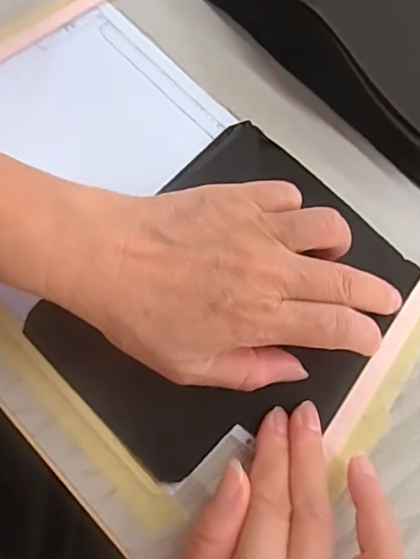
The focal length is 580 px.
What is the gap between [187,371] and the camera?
0.275m

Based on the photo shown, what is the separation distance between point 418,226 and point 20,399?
23.3cm

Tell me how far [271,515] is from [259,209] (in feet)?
0.441

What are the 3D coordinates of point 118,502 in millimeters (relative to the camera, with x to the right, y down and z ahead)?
(-44, 107, 294)

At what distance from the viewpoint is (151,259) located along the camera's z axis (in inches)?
10.04

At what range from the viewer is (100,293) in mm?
255

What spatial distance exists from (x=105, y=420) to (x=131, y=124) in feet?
0.548

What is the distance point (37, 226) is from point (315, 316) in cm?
12.9

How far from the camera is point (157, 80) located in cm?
33.7

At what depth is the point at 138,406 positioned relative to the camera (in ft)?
1.009

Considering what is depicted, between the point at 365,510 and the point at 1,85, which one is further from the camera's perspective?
the point at 1,85

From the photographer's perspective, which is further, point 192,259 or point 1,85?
point 1,85

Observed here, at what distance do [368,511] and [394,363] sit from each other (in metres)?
0.078

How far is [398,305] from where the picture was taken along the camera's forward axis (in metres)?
0.306

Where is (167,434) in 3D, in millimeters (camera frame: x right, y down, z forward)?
(-22, 77, 302)

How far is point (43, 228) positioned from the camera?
0.803ft

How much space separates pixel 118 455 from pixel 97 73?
0.713 feet

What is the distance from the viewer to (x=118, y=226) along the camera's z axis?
0.832 ft

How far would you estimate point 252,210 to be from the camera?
272mm

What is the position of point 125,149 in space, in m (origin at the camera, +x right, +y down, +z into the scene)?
(-0.050, -0.078, 0.336)

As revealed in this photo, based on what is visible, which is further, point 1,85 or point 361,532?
point 1,85
